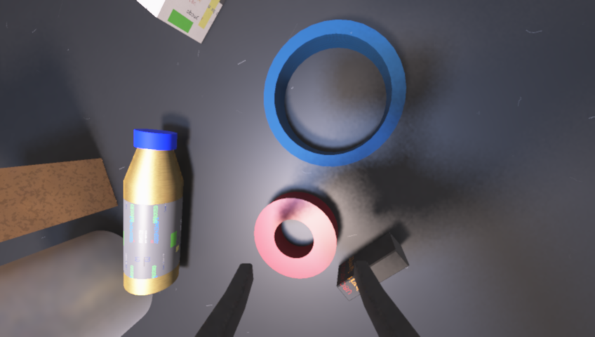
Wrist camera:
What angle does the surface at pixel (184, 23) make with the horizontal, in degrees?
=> 90°
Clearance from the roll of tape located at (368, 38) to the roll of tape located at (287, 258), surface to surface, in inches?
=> 1 inch
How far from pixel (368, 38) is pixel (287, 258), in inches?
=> 6 inches
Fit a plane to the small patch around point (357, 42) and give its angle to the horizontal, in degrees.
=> 90°
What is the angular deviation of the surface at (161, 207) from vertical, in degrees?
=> 31°
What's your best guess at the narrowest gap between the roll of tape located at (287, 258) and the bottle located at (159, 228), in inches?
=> 3 inches
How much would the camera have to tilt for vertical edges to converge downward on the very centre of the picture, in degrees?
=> 16°
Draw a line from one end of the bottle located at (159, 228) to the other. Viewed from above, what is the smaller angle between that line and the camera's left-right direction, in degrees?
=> 81°
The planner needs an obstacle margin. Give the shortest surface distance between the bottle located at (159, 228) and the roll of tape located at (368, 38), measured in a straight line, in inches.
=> 3 inches
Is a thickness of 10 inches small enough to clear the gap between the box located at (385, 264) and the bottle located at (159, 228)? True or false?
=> False
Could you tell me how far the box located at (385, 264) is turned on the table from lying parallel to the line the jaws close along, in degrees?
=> 40°
